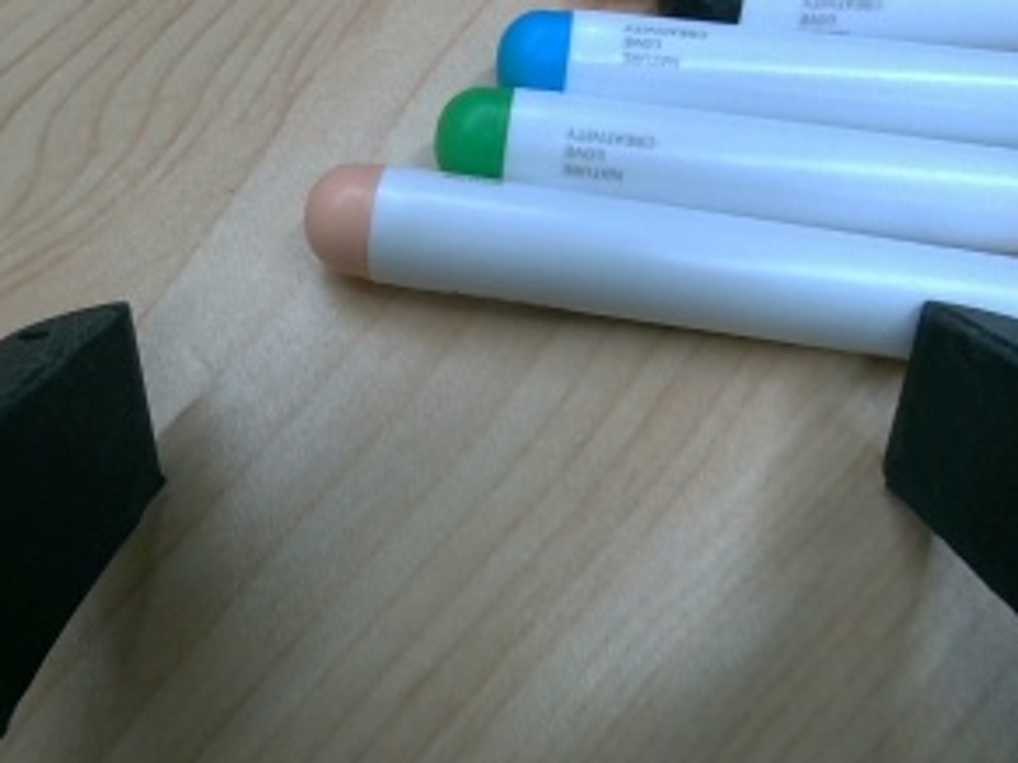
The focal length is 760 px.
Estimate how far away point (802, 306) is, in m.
0.091
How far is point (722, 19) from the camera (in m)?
0.108
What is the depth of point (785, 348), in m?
0.103
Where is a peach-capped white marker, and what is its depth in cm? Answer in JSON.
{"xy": [676, 260], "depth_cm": 9.3}
